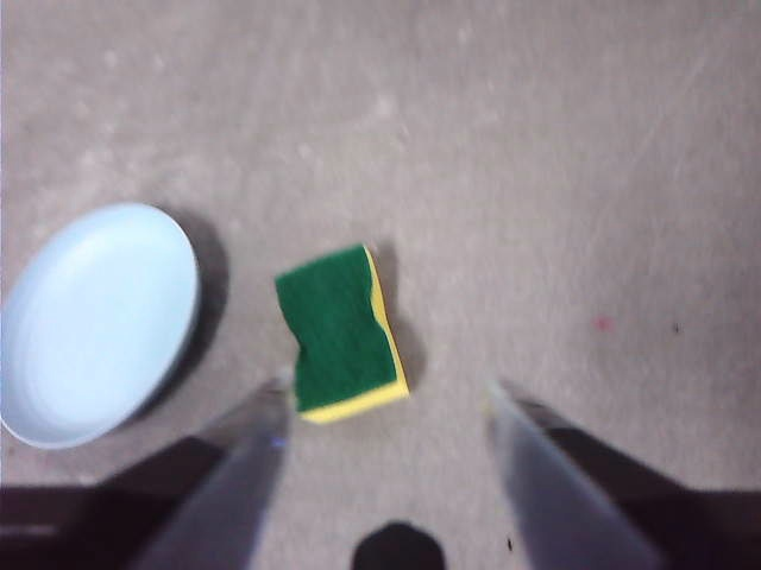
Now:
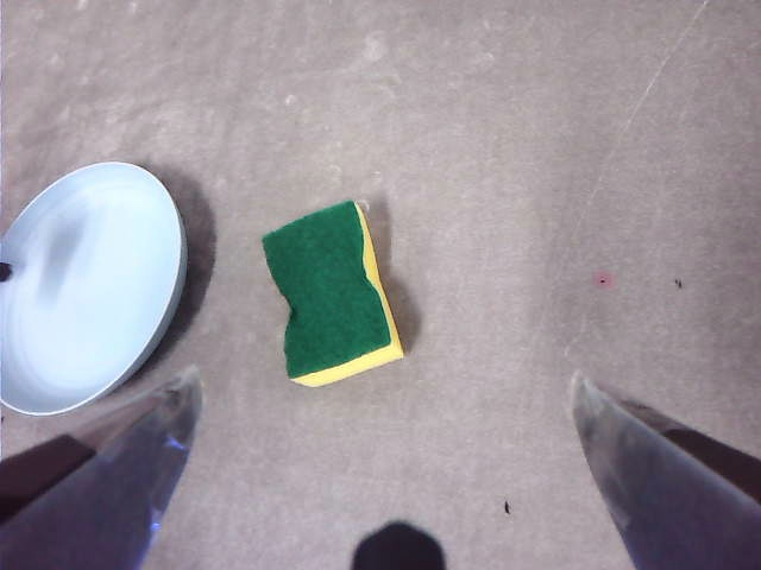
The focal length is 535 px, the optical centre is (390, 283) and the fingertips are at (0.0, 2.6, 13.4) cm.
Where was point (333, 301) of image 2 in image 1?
[342, 340]
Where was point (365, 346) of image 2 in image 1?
[372, 383]
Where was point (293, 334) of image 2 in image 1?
[302, 371]
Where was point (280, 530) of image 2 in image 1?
[283, 565]
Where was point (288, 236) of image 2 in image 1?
[299, 278]
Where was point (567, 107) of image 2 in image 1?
[567, 162]
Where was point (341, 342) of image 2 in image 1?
[349, 380]
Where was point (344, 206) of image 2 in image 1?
[354, 250]
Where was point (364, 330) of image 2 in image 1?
[371, 368]
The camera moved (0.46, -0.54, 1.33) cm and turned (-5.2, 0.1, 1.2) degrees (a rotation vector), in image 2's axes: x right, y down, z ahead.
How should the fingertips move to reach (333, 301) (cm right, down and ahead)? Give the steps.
Same point in image 1: (342, 340)
Lens distortion: small
Without the rotation = (342, 340) rotated by (5.2, -0.1, -1.2) degrees = (342, 292)
Disparity in x = 342 − 333 = 9 px, too small to triangulate
Depth by eye ≈ 31.6 cm
Right of the camera = (x − centre x) × depth / focal length = (333 − 390) × 31.6 / 535 = -3.4 cm
Down from the camera = (y − centre y) × depth / focal length = (301 − 283) × 31.6 / 535 = 1.1 cm
From the fingertips = (right, down, depth) − fingertips = (-3.4, 1.1, 31.6) − (0.0, 2.6, 13.4) = (-3.4, -1.5, 18.2) cm
Is that point where the fingertips would close? no
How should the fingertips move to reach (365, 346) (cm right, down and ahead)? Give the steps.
Same point in image 1: (372, 383)
Lens distortion: small
Without the rotation = (372, 383) rotated by (5.2, -0.1, -1.2) degrees = (373, 334)
Disparity in y = 334 − 346 = -12 px
Pixels from centre = 334 − 283 = 51 px
Depth = (focal length × move down − pixels from centre × move ahead) / disparity = (535 × (-0.54) − 51 × 1.33) / (-12) = (-288.9 − 67.83) / (-12) = -356.73 / (-12) = 29.7 cm
Right of the camera = (x − centre x) × depth / focal length = (365 − 390) × 29.7 / 535 = -1.4 cm
Down from the camera = (y − centre y) × depth / focal length = (346 − 283) × 29.7 / 535 = 3.5 cm
From the fingertips = (right, down, depth) − fingertips = (-1.4, 3.5, 29.7) − (0.0, 2.6, 13.4) = (-1.4, 0.9, 16.3) cm
Is that point where the fingertips would close? no
